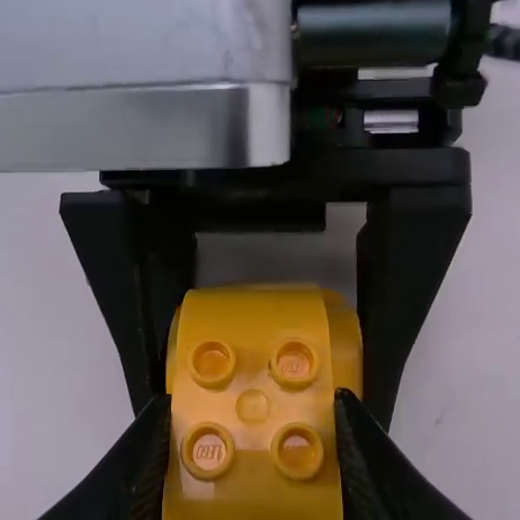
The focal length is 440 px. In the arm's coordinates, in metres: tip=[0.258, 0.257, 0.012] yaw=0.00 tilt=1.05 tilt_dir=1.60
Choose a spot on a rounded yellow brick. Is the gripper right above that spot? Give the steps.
Rounded yellow brick: at (253, 405)
Where the gripper would land: (252, 417)
Error right in the image ≈ 0.001 m
Error up in the image ≈ 0.000 m
Image right, in the arm's axes = (cos(yaw), sin(yaw)) = (cos(0.00), sin(0.00)) = (1.000, 0.000)
Image up, in the arm's axes = (-sin(yaw), cos(yaw)) = (0.000, 1.000)
Move = error right * image right + error up * image up = 0.001 * (1.000, 0.000) + 0.000 * (0.000, 1.000) = (0.001, 0.000) m
New position = tip + move = (0.258, 0.257) + (0.001, 0.000) = (0.259, 0.257) m
Length of the move = sqrt(0.001^2 + 0.000^2) = 0.001 m
Lined up (within 0.02 m)? 0.001 < 0.02, so yes
